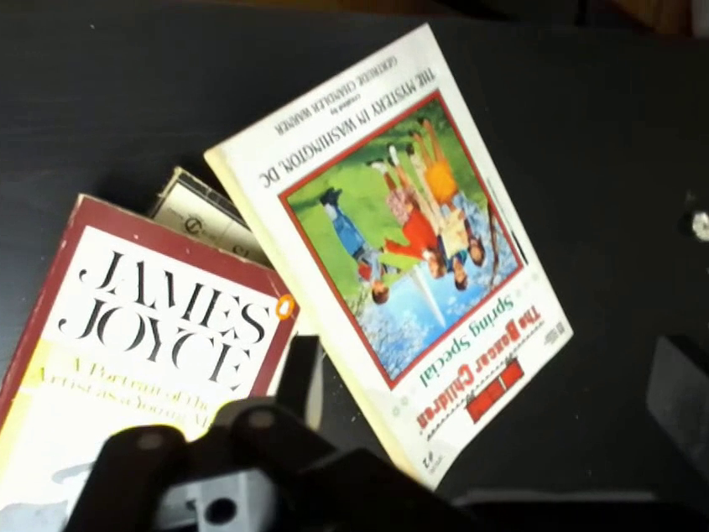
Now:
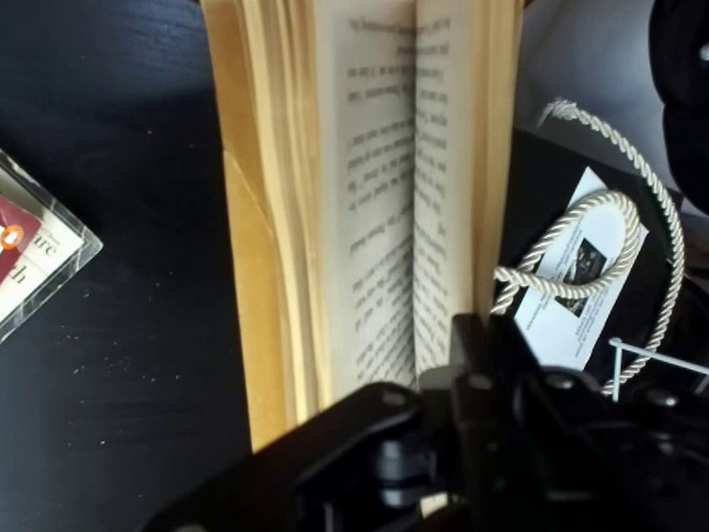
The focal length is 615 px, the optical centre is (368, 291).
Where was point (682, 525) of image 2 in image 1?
on the gripper
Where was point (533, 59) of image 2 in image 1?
out of view
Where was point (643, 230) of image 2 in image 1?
out of view
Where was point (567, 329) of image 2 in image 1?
out of view
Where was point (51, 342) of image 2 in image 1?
[331, 395]
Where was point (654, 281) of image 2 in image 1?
out of view
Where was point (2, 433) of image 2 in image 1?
hidden
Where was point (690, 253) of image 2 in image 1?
out of view
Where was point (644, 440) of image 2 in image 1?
on the gripper
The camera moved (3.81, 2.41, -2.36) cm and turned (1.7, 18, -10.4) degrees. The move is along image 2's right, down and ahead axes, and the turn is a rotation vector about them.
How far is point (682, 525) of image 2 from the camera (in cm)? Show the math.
In image 1: it moves with the camera, so can't triangulate
Depth ≈ 7.9 cm
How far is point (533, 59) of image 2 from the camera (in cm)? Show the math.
In image 1: out of view, so can't triangulate
Depth ≈ 93.8 cm
